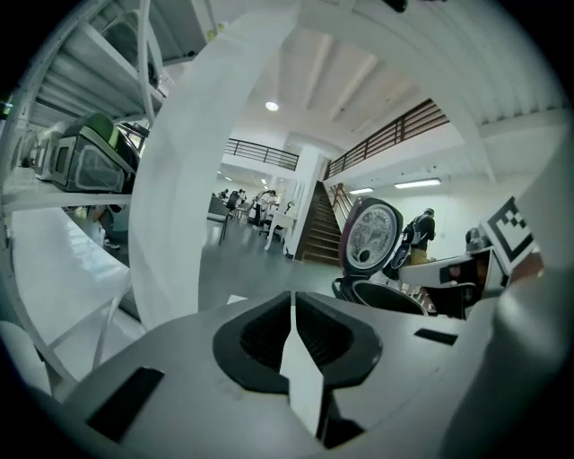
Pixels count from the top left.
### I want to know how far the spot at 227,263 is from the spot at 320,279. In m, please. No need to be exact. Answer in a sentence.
The real-world distance between the spot at 227,263 and the spot at 320,279 is approximately 1.4 meters.

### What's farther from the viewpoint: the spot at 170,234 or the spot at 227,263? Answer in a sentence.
In this photo, of the spot at 170,234 and the spot at 227,263, the more distant one is the spot at 227,263.

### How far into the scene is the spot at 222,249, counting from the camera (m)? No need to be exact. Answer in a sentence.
The spot at 222,249 is at a depth of 2.1 meters.

